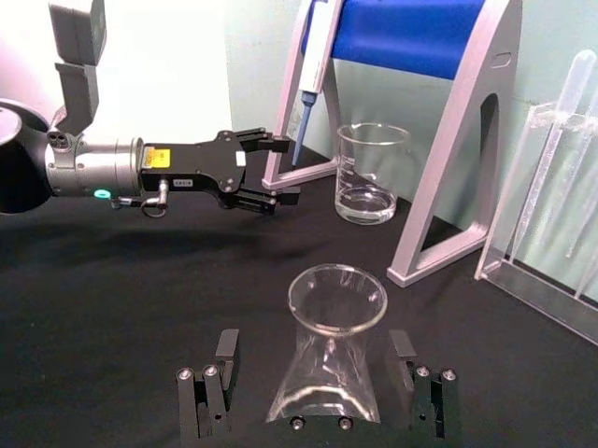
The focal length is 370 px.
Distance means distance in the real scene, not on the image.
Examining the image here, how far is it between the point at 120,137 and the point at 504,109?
0.364 meters

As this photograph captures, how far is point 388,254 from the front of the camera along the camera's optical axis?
0.444m

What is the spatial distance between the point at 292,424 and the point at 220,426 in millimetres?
30

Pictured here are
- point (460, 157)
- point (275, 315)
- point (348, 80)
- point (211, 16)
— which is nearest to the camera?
point (275, 315)

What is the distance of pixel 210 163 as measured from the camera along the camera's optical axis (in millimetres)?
351

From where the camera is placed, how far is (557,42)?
346mm

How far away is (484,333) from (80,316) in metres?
0.382

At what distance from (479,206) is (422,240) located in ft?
0.391

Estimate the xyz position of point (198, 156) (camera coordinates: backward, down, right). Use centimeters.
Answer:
(-35.3, -6.5, -9.4)

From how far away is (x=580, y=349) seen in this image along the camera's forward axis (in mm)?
321

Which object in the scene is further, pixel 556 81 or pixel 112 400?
pixel 556 81

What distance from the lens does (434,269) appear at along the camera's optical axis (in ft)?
1.343

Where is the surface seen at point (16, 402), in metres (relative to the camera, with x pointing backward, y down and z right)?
(-0.276, 0.135, -0.212)

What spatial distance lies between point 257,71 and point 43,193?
2.163 ft

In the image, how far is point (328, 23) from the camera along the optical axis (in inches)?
17.21

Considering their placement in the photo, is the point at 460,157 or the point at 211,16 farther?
the point at 211,16

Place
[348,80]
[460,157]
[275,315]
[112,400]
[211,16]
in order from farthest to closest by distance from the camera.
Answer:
[211,16], [348,80], [460,157], [275,315], [112,400]

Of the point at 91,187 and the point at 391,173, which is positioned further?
the point at 391,173

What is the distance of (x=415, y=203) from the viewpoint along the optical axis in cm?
36.9

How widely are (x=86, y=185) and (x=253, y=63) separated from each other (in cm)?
66.4

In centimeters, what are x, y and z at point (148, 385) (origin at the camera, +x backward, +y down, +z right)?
(-28.9, 12.7, -11.7)

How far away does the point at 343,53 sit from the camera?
445 millimetres

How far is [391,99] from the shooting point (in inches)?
21.36
